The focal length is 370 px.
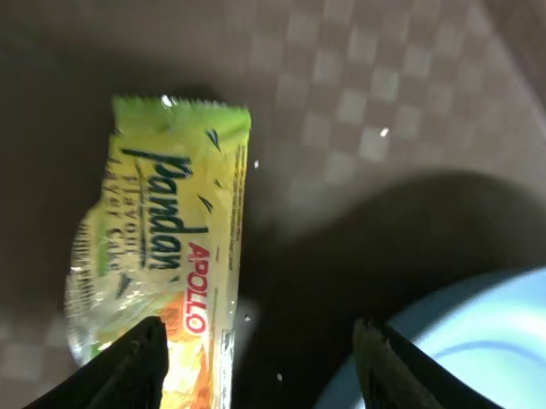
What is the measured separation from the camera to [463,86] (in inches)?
6.30

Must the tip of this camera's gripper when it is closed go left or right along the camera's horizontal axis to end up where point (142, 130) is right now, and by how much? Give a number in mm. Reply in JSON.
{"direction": "left", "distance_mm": 34}

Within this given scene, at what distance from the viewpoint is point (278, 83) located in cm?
14.3

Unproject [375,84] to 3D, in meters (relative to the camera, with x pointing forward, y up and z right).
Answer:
(0.152, 0.049, 0.042)

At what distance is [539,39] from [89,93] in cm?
19.2

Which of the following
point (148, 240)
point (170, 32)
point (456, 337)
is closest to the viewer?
point (148, 240)

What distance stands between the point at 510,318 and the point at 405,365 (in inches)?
4.72

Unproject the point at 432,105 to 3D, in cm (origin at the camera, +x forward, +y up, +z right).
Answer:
(15.7, 4.2, 6.7)

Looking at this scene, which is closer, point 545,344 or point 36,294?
point 36,294

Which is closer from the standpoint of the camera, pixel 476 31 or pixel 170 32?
pixel 170 32

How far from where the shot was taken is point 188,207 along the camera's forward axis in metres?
0.109

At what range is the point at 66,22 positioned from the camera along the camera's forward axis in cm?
12.7

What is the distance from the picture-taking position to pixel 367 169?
0.494 ft

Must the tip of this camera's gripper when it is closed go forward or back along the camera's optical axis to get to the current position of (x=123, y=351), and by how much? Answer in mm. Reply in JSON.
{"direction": "back", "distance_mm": 24}

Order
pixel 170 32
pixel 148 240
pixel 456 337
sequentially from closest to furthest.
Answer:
pixel 148 240 → pixel 170 32 → pixel 456 337

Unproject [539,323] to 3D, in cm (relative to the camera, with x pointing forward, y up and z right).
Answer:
(16.1, -5.1, 11.4)

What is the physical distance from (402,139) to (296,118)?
0.149 ft

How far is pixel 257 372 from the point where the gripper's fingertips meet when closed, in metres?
0.055

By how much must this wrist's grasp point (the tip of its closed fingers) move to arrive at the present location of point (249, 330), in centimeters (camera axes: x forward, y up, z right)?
(4.5, -1.4, -0.4)

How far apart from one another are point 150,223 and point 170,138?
0.026 metres

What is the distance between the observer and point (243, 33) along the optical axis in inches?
5.52

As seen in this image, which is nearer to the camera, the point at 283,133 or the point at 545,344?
the point at 283,133

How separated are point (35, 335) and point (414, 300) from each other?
0.145 metres

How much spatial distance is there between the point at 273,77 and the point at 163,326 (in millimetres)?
99

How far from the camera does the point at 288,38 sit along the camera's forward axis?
5.66 inches

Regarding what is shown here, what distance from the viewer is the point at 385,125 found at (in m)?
0.152

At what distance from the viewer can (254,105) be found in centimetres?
14.1
